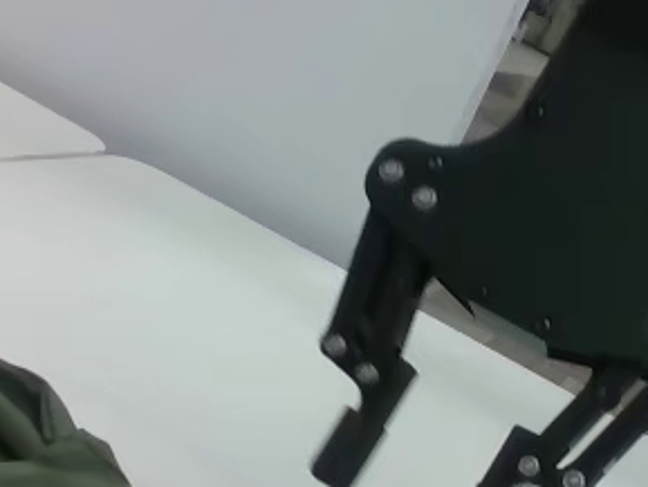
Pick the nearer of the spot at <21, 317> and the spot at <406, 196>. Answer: spot at <406, 196>
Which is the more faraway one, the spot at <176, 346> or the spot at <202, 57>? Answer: spot at <202, 57>
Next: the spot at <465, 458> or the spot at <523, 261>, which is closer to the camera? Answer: spot at <523, 261>
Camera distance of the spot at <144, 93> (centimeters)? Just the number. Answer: 94.9
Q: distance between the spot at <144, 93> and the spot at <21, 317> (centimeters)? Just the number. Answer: 38.4
